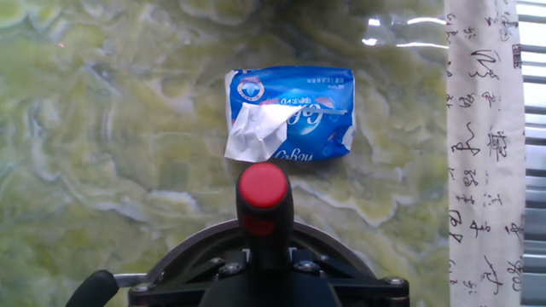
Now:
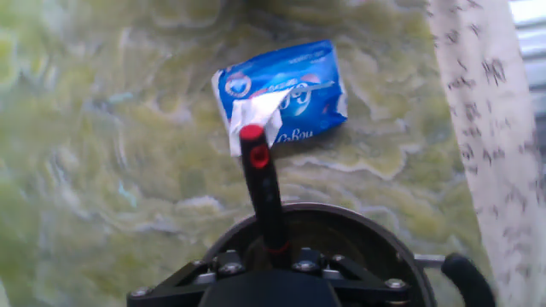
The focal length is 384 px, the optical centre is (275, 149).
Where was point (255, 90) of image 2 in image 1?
[267, 98]
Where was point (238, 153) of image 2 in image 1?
[233, 157]
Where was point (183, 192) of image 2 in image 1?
[161, 182]
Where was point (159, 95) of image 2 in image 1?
[165, 77]
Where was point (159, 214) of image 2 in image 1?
[128, 198]
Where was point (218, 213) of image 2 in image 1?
[192, 214]
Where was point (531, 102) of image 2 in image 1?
[525, 185]
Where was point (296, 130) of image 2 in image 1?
[297, 149]
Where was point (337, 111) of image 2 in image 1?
[342, 142]
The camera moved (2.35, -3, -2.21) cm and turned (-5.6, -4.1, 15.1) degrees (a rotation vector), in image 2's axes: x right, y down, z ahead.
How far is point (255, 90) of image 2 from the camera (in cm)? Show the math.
In image 1: (267, 98)
Lens distortion: small
Corrected for the turn = (267, 98) rotated by (5.6, 4.1, -15.1) degrees = (276, 60)
Shift in y = 60 − 90 = -30 px
Pixels from centre = 60 − 149 = -89 px
Depth = (focal length × move down − pixels from centre × move ahead) / shift = (384 × (-3) − (-89) × (-2.21)) / (-30) = (-1152 − 196.69) / (-30) = -1348.69 / (-30) = 45.0 cm
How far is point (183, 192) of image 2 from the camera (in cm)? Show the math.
In image 1: (161, 182)
Lens distortion: small
Corrected for the turn = (161, 182) rotated by (5.6, 4.1, -15.1) degrees = (198, 169)
Shift in y = 169 − 192 = -23 px
Pixels from centre = 169 − 149 = 20 px
Depth = (focal length × move down − pixels from centre × move ahead) / shift = (384 × (-3) − 20 × (-2.21)) / (-23) = (-1152 − (-44.2)) / (-23) = -1107.8 / (-23) = 48.2 cm
